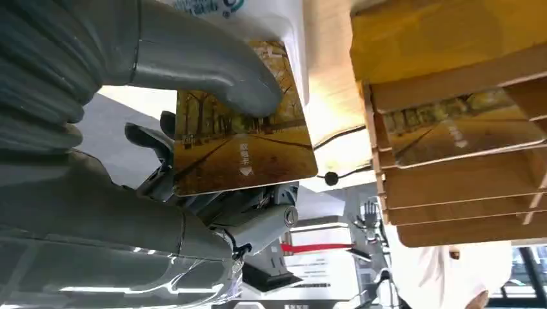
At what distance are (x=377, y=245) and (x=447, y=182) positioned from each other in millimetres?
1865

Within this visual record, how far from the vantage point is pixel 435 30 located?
0.499 ft

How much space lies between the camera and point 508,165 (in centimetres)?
20.3

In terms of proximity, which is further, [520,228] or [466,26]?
[520,228]

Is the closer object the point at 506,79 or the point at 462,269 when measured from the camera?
the point at 506,79

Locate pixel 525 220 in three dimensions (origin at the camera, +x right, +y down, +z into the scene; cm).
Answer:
(20.1, 5.1, 22.1)

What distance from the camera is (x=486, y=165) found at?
209 mm

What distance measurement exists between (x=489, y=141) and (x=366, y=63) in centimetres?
7.6

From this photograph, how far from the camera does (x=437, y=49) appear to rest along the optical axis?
0.487ft

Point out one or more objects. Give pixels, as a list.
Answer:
- card [242,151]

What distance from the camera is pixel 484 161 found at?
210 millimetres

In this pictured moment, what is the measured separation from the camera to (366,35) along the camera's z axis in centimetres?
16.6

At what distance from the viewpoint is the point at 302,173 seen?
126 millimetres

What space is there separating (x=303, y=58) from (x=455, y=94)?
86 mm

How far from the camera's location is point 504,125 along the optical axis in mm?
120

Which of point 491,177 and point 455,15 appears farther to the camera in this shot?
point 491,177

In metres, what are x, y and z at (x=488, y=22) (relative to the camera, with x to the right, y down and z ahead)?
(0.111, -0.069, 0.143)
